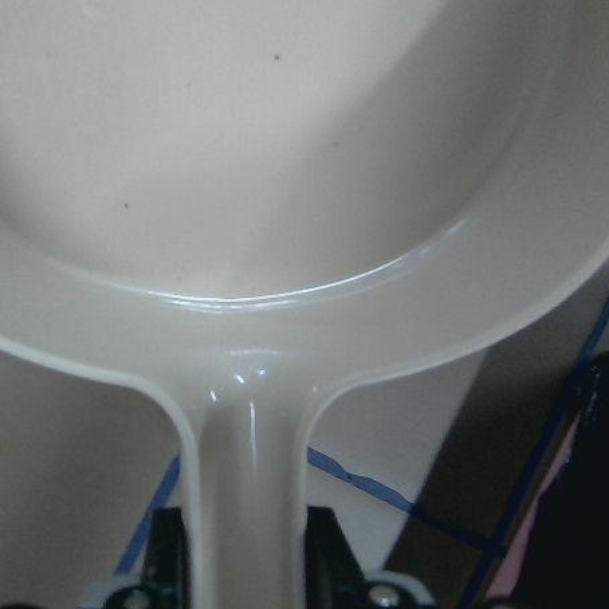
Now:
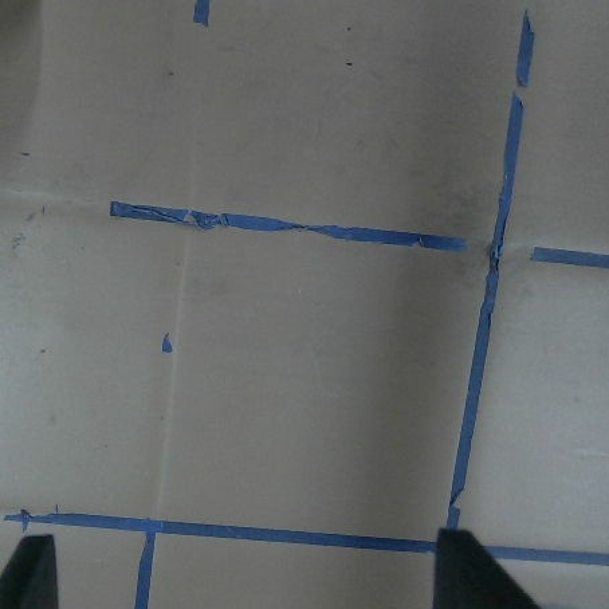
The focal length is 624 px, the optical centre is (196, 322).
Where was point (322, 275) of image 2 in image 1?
[6, 357]
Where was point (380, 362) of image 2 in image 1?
[35, 478]
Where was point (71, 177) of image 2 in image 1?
out of view
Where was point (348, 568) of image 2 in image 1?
out of view
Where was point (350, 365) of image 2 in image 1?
[0, 469]
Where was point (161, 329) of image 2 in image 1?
out of view
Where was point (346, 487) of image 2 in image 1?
out of view
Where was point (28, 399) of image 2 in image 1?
out of view
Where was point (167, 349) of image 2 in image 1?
out of view
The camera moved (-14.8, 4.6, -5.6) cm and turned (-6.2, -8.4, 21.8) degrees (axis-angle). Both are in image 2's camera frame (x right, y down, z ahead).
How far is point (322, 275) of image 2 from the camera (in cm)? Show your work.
Same point in image 1: (6, 357)
Lens distortion: small
With the camera's turn undone = (6, 357) rotated by (6.2, 8.4, -21.8) degrees = (114, 340)
Shift in x = 114 - 322 = -208 px
Pixels from centre = 114 - 196 = -82 px
Depth = (focal length * move right - pixels from centre * move ahead) / shift = (624 * (-14.8) - (-82) * (-5.6)) / (-208) = (-9235.2 - 459.2) / (-208) = -9694.4 / (-208) = 46.6 cm
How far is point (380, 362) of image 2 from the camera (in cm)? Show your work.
Same point in image 1: (35, 478)
Lens distortion: small
With the camera's turn undone = (35, 478) rotated by (6.2, 8.4, -21.8) degrees = (184, 436)
Shift in x = 184 - 380 = -196 px
Pixels from centre = 184 - 196 = -12 px
Depth = (focal length * move right - pixels from centre * move ahead) / shift = (624 * (-14.8) - (-12) * (-5.6)) / (-196) = (-9235.2 - 67.2) / (-196) = -9302.4 / (-196) = 47.5 cm
